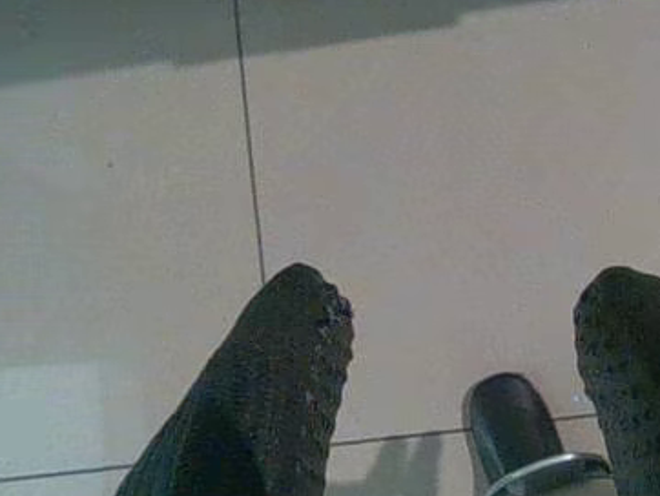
1. How far away does pixel (90, 301) sit from the point where this was shot?
72.5 cm
2. I need to know: is pixel (44, 420) nearer the camera than pixel (644, 376) is? Write 1 for yes and 0 for no.
0
3. what is distance of pixel (110, 214) to the camera
73.1 cm
4. How far does the camera sit from pixel (642, 148)?
63.3 cm
5. How far is pixel (402, 243) from where the picture was taken?
67.0 cm
6. Find the distance between pixel (19, 318) and the camera.
73.8 cm
